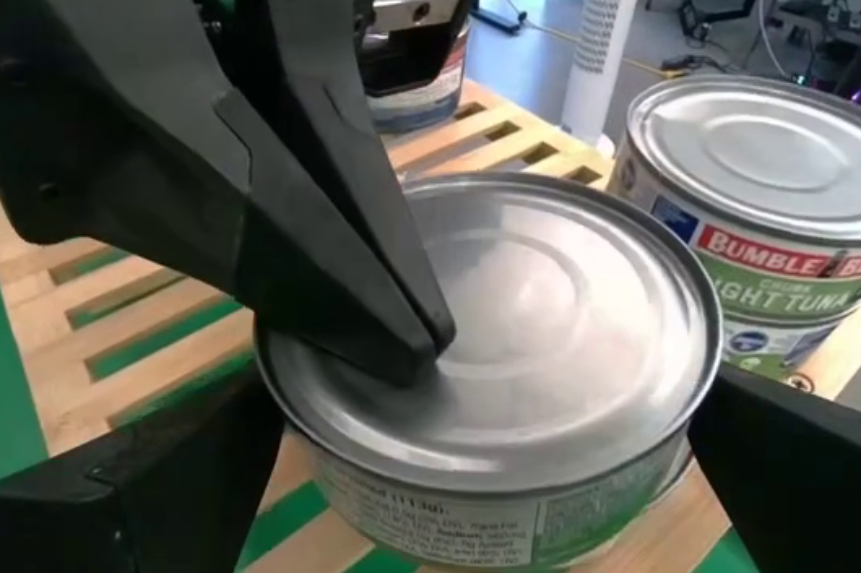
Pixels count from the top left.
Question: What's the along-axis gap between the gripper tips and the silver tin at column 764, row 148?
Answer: approx. 6.4 cm

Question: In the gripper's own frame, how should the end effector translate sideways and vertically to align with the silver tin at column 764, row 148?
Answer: right 8.7 cm, up 3.9 cm

